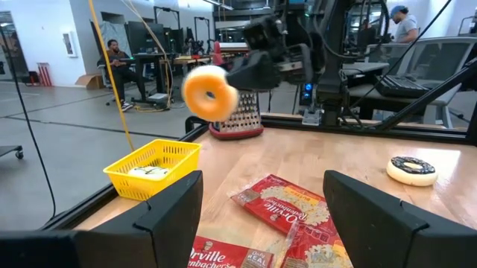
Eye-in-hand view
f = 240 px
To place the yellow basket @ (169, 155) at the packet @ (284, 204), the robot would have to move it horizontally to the right in the image.
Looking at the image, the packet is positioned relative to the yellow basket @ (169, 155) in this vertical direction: down.
